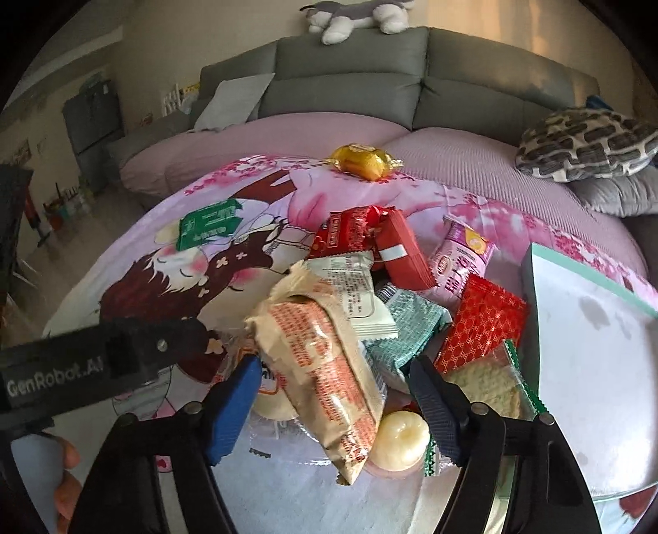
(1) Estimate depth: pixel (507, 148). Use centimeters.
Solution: 51.6
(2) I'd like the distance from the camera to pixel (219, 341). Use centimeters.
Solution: 18.4
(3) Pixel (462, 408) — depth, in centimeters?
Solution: 6.7
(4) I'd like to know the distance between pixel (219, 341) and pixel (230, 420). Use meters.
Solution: 0.125
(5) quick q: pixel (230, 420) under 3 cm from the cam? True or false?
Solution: false
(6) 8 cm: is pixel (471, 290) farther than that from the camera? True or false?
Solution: true
